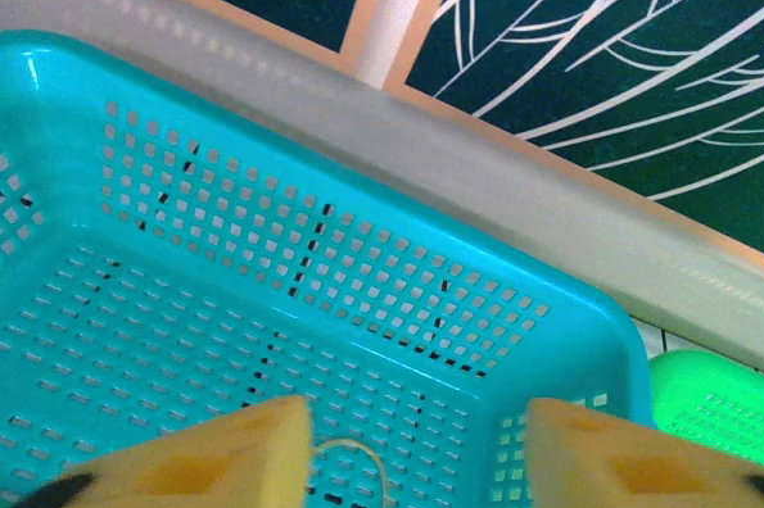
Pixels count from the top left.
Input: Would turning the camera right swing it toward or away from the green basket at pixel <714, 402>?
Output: toward
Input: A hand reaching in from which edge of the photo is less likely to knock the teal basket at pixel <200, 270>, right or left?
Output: right
